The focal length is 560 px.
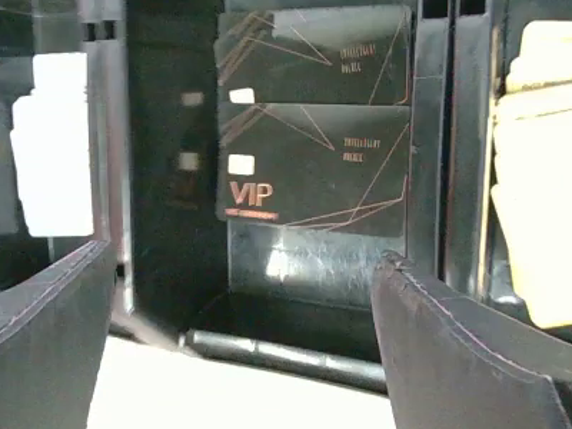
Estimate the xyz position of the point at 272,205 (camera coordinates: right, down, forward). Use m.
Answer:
(-0.006, -0.004, 0.252)

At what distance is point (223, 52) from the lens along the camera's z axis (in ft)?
0.804

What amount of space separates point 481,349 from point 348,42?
0.541 feet

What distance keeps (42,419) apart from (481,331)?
7.8cm

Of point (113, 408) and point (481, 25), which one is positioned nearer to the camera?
point (481, 25)

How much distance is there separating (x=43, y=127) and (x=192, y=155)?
0.099m

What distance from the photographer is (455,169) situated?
0.526ft

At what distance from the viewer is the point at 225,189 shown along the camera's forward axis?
0.258 m

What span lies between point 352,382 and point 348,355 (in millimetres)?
10

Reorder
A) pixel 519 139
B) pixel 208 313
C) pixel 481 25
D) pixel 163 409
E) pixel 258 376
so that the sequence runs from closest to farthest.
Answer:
1. pixel 481 25
2. pixel 519 139
3. pixel 208 313
4. pixel 258 376
5. pixel 163 409

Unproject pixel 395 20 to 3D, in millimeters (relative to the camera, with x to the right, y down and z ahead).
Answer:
(42, -75, 216)

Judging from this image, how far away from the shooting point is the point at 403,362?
0.403ft

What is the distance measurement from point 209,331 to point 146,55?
0.384 ft

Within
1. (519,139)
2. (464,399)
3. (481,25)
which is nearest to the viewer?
(464,399)

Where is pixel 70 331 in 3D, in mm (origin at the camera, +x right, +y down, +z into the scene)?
(-44, 24, 114)

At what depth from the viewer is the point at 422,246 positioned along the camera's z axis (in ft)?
0.549

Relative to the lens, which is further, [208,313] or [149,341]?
[208,313]

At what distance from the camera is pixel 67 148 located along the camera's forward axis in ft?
0.908

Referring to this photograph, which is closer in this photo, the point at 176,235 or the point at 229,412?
the point at 176,235

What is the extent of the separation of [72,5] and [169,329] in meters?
0.163

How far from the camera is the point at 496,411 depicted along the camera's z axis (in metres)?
0.078

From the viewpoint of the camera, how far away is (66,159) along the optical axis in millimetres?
278

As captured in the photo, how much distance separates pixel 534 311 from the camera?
204mm
